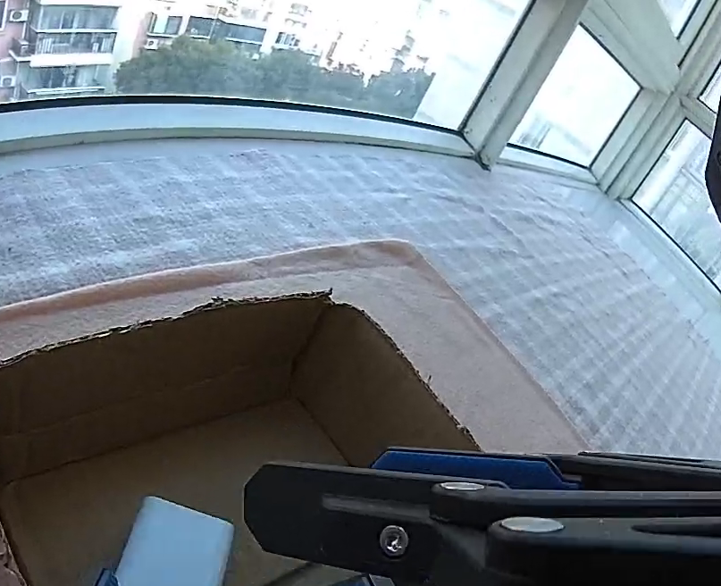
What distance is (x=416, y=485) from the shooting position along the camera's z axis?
0.296ft

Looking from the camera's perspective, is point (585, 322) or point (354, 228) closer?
point (354, 228)

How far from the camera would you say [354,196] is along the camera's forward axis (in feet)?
1.716

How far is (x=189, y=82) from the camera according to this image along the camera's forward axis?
490mm

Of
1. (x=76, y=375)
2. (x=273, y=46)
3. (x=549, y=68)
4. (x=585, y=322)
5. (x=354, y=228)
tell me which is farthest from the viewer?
(x=549, y=68)

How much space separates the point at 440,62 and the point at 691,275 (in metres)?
0.978

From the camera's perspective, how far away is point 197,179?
0.425 metres

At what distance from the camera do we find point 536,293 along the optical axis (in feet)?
1.835

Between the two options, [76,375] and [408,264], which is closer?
[76,375]

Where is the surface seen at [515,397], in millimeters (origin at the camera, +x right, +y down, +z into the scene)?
(113, 69, 382)

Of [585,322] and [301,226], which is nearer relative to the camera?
[301,226]

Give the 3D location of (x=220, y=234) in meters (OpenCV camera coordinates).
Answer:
(-0.095, -0.042, 0.373)

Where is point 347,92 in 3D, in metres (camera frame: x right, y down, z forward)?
(-0.005, -0.247, 0.647)

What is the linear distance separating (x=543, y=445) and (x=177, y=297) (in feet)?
0.841

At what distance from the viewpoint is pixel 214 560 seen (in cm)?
16.0

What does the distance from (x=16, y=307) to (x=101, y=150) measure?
0.212m

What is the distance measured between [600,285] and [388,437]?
0.578 metres

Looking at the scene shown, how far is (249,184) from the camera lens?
453 mm

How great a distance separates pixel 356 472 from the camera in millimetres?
98

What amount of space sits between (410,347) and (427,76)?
0.497 meters

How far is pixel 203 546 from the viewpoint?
16.2cm

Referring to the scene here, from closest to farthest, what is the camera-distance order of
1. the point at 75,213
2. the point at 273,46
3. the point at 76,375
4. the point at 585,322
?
1. the point at 76,375
2. the point at 75,213
3. the point at 273,46
4. the point at 585,322

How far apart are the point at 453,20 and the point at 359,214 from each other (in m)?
0.376
